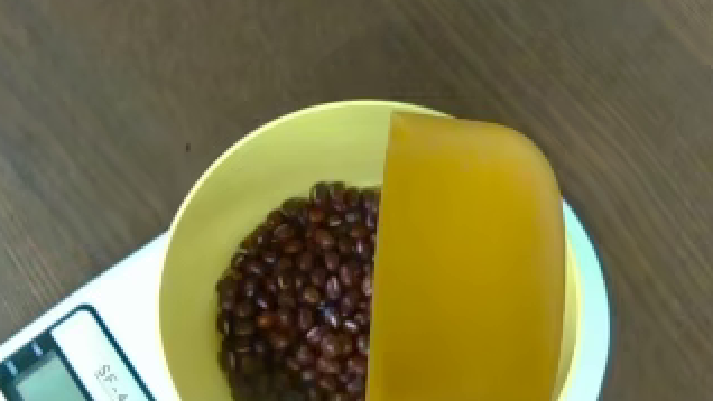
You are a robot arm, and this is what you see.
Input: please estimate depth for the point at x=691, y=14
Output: I'd estimate 341 millimetres.
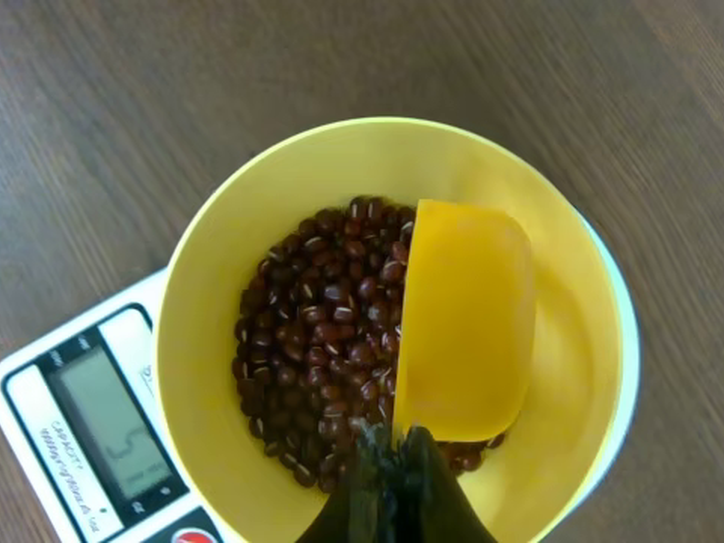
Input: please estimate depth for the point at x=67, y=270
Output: I'd estimate 205 millimetres.
